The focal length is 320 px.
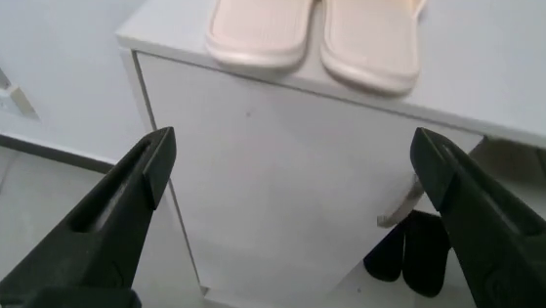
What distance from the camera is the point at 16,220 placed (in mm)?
819

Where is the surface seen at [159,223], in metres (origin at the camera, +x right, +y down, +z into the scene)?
(-0.295, 0.181, 0.831)

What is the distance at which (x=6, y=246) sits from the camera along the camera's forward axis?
0.782 meters

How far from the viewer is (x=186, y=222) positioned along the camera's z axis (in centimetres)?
48.3

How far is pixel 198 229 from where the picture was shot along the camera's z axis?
49.4cm

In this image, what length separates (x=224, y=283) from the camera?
0.672 metres

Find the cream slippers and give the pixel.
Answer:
[268, 18]

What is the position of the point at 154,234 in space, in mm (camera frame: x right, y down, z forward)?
(-300, 204, 810)

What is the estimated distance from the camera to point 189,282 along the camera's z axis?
772mm

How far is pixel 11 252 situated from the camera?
0.776 m

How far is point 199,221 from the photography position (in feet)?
1.545
